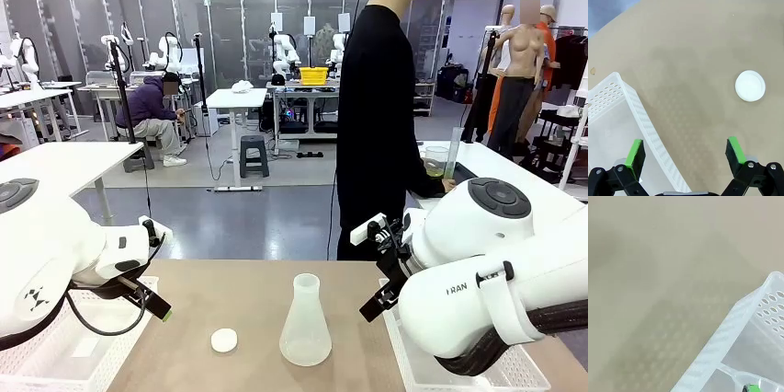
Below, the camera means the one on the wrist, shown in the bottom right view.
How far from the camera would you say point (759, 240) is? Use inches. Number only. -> 12.6
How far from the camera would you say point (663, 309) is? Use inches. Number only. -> 10.8
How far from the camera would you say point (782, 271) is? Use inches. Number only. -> 12.7
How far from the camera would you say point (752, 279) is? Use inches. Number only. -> 12.2
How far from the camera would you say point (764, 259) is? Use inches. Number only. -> 12.5
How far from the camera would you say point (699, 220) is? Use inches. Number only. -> 11.9
